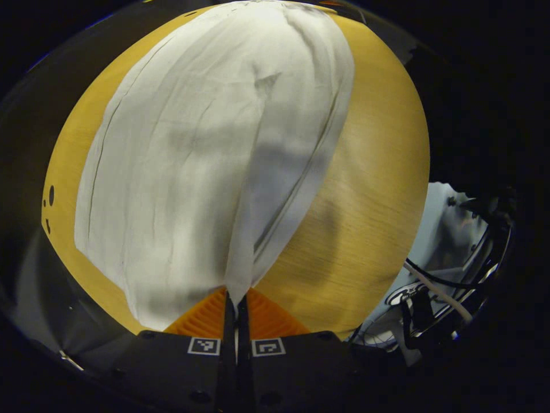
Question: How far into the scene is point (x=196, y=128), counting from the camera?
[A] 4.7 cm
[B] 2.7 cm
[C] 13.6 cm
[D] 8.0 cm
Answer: C

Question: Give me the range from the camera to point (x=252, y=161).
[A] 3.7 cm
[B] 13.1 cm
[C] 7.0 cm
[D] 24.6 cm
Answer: B

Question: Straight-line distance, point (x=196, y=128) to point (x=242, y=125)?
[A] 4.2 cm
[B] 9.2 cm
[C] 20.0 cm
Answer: A

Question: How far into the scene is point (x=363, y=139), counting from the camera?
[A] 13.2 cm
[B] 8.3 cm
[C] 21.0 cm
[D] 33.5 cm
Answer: A

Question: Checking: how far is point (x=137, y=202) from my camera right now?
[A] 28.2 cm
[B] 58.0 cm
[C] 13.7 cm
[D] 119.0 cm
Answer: C

